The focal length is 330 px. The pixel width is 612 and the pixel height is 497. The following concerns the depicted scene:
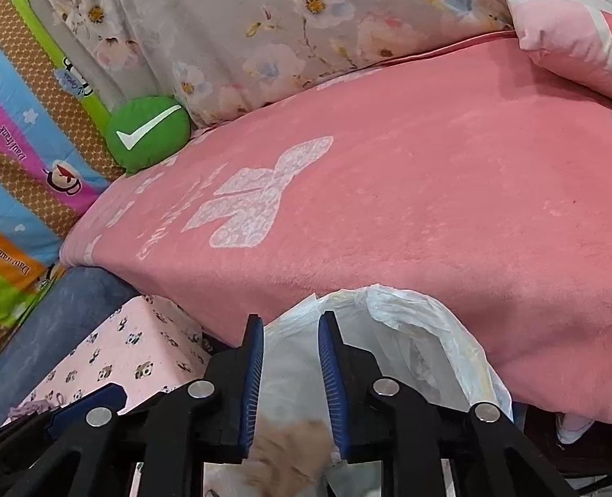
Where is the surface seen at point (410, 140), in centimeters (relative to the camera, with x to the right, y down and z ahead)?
(14.6, -14.9, 43.3)

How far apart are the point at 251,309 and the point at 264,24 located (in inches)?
30.35

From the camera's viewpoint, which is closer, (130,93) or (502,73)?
(502,73)

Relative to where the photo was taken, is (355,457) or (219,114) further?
(219,114)

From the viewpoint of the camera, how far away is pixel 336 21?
0.706 metres

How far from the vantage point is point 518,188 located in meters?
0.281

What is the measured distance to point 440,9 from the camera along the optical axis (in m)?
0.579

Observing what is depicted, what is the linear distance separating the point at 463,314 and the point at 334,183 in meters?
0.252

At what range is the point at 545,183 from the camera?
0.876 feet

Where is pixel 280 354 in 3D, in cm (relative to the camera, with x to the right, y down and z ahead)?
(-2.6, 11.2, 34.2)

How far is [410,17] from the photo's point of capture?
0.624 meters

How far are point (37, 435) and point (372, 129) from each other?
0.552m

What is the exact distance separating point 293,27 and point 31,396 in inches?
42.96

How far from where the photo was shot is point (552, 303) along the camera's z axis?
0.208 m

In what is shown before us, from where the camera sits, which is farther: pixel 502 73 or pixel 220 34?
pixel 220 34

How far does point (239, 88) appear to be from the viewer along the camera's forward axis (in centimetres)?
101.0

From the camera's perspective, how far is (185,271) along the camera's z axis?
18.77 inches
